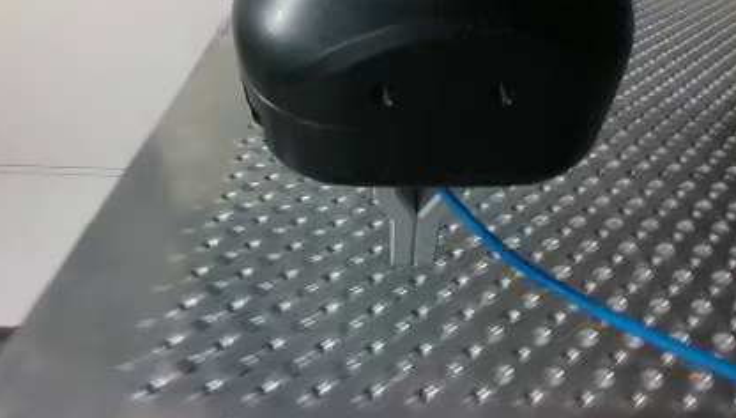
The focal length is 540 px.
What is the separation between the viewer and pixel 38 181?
1.425m

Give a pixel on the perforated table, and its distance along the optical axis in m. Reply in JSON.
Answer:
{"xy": [257, 333], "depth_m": 0.219}

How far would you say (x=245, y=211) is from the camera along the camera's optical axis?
0.286 meters

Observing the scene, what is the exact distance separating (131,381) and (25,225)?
130.2 centimetres

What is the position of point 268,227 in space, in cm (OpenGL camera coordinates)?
(-5.1, -1.0, -27.4)

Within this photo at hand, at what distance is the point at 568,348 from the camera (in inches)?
8.70

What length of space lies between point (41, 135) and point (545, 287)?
1.480 metres

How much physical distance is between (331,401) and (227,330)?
0.055m

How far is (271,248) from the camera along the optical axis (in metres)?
0.262

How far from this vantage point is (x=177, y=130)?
13.79 inches

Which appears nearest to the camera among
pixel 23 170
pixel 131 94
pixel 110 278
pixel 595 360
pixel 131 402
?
pixel 131 402

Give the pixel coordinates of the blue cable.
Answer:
(559, 289)

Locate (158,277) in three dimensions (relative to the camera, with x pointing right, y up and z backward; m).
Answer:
(-0.094, -0.031, -0.242)

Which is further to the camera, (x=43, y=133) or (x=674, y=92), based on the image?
(x=43, y=133)

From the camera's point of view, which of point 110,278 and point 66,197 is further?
point 66,197

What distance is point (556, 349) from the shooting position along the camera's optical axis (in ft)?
0.720

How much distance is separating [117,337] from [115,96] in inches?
49.79

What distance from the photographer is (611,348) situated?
22.2 centimetres

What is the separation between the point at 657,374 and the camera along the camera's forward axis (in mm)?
212
